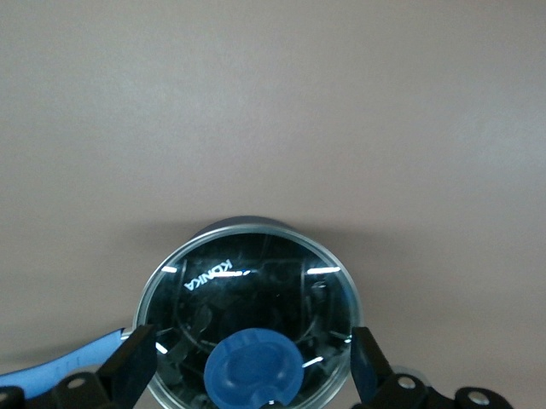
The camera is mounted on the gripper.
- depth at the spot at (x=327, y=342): 25.9 cm
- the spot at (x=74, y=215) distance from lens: 30.8 cm
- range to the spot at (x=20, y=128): 29.3 cm
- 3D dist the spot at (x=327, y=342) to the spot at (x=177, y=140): 22.1 cm
